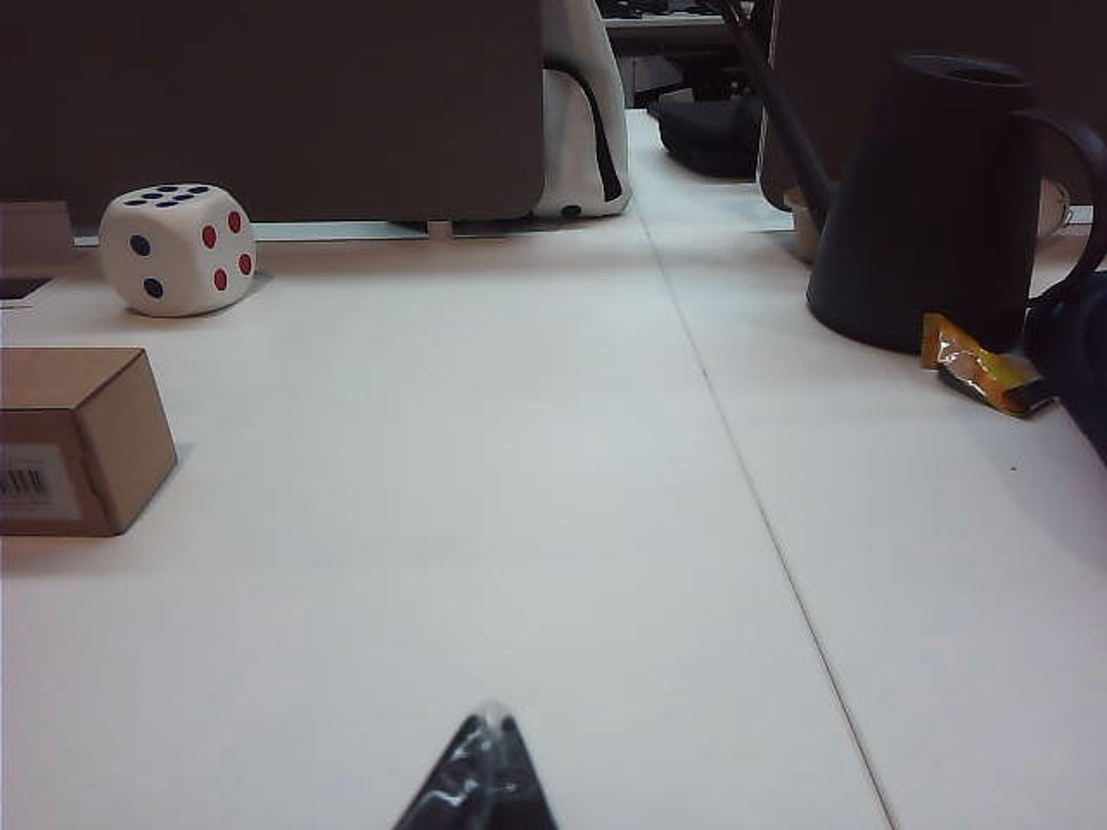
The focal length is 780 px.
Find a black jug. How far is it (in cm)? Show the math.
Location: (927, 223)
Opposite edges: (864, 340), (930, 54)
Apparent size = sqrt((930 - 864)**2 + (340 - 54)**2) = 294 px
Real size ~ 18.4 cm
Depth = focal length * real size / apparent size = 780 * 18.4 / 294 = 48.8 cm
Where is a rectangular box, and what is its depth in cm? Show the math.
Location: (87, 441)
Opposite edges: (88, 348), (88, 535)
Apparent size = 535 - 348 = 187 px
Real size ~ 9.0 cm
Depth = focal length * real size / apparent size = 780 * 9.0 / 187 = 37.5 cm
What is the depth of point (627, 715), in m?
0.28
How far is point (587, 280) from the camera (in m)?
0.65
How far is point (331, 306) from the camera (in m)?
0.61
